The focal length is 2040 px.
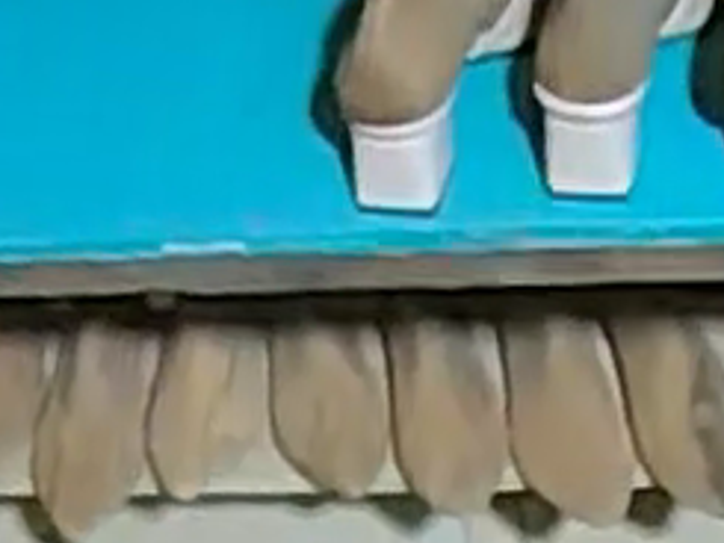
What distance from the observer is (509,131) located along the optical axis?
110.9 centimetres

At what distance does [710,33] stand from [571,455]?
1.358ft

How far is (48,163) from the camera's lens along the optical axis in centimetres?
115.0

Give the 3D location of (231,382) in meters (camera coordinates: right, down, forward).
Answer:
(-0.094, 0.080, 1.484)

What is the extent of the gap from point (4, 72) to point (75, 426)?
0.329 m

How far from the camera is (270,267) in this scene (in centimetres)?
110.0

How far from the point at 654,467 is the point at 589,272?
0.391 m

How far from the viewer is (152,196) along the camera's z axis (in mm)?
1113

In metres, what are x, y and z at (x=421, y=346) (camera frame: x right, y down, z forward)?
(0.044, 0.056, 1.513)

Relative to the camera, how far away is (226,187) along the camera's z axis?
1093 mm

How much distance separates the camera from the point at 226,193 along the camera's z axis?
1.091 meters

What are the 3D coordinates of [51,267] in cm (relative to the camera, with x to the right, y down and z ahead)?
(-16.7, -0.3, 110.6)

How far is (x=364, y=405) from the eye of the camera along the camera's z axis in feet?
4.857

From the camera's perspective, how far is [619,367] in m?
1.441

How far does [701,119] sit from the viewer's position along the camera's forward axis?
1.142 m
